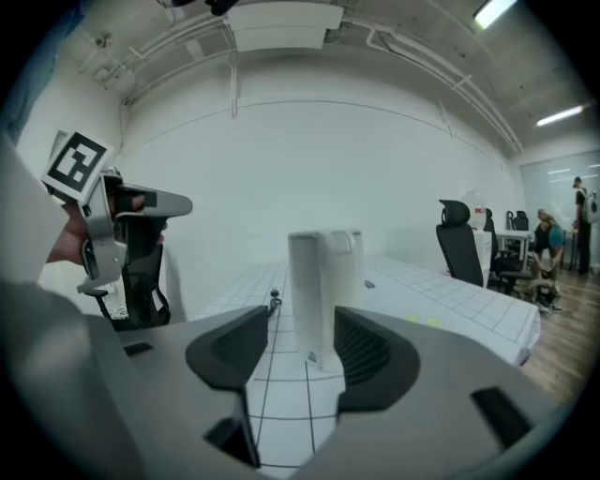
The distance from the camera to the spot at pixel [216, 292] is 98.8 cm.
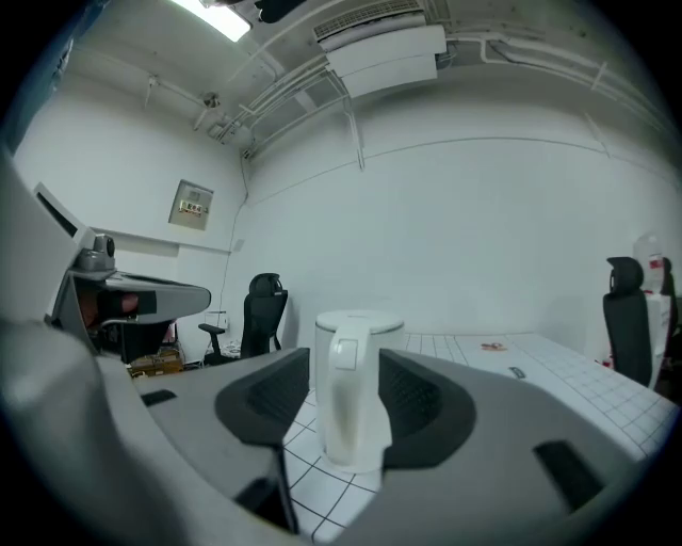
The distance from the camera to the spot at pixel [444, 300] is 83.3 cm.
